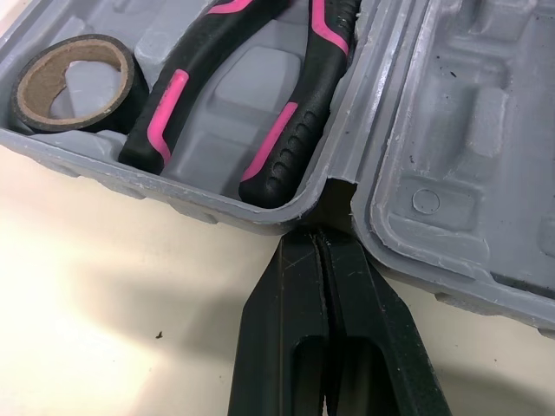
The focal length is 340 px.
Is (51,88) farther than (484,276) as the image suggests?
Yes

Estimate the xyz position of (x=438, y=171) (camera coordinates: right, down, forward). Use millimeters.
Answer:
(46, -10, 96)

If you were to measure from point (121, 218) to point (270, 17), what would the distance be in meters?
0.087

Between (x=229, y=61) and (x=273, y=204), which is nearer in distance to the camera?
(x=273, y=204)

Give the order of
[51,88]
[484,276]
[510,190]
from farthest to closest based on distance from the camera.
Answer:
[51,88]
[510,190]
[484,276]

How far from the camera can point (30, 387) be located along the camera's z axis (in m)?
0.091

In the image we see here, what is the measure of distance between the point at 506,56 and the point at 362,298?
0.326 feet

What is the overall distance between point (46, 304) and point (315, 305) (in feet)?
0.278

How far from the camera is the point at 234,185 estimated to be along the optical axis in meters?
0.098

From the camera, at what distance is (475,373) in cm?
8.2

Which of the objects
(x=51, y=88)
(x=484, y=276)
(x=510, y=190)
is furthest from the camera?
(x=51, y=88)

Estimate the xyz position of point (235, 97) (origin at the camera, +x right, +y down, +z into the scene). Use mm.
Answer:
(-13, -35, 108)

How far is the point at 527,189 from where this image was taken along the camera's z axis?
0.092 meters

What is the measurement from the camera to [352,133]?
8.7 cm

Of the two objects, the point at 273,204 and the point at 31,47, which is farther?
the point at 31,47

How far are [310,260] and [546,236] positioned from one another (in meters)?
0.064

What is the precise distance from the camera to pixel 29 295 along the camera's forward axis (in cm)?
10.0

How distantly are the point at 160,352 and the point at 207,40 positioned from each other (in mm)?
95

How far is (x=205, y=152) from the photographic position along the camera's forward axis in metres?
0.103

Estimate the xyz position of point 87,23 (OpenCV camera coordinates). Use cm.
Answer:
(-7.2, -7.0, 12.8)

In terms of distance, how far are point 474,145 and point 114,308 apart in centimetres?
11.5

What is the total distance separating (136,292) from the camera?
0.098m

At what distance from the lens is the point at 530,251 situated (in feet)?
0.281
